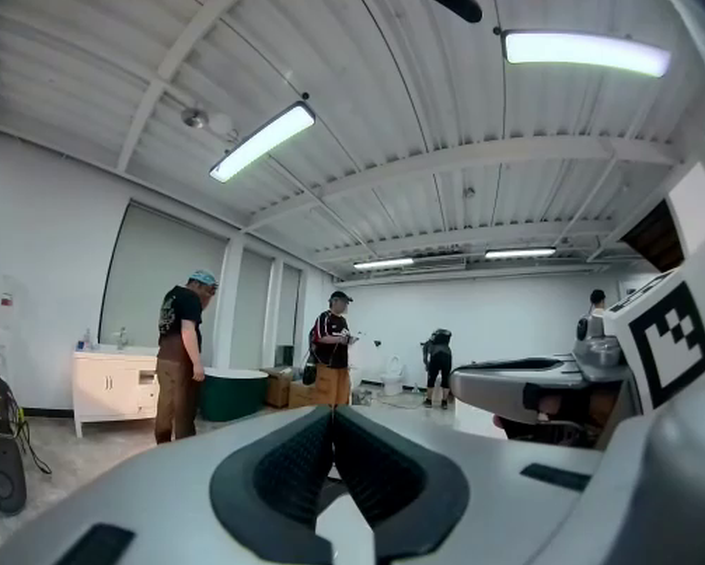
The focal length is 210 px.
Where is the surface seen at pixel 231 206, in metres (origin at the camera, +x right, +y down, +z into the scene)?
(-1.722, -1.138, 2.733)

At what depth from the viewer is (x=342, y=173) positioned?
87.18 inches

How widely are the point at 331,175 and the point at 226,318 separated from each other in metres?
2.402

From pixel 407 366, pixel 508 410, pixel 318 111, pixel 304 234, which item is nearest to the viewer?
pixel 508 410

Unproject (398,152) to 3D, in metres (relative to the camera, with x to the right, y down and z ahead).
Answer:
(0.462, -1.262, 1.903)

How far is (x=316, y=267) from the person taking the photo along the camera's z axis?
188.47 inches

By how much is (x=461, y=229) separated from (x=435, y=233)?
0.424 metres

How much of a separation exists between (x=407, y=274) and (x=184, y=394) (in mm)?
4350

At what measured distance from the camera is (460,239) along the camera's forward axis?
10.462 feet

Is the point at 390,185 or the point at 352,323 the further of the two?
the point at 352,323

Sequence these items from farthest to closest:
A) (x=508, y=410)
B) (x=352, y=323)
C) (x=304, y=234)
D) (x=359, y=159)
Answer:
(x=352, y=323), (x=304, y=234), (x=359, y=159), (x=508, y=410)

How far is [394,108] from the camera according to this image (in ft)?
4.763

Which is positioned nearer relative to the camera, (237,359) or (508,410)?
(508,410)

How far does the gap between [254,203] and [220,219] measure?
2.008 ft

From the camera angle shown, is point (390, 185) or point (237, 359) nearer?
point (390, 185)

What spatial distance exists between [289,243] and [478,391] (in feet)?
12.995

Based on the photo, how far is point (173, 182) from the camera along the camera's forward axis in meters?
1.965

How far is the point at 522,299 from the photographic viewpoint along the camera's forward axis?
3.716m

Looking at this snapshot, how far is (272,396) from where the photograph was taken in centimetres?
262.9

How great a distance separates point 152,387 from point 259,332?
2.030 meters

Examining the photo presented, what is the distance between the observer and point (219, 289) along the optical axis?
277.9 centimetres

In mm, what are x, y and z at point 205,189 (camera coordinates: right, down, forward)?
(-1883, -1258, 2301)

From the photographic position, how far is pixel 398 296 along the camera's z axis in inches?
189.89
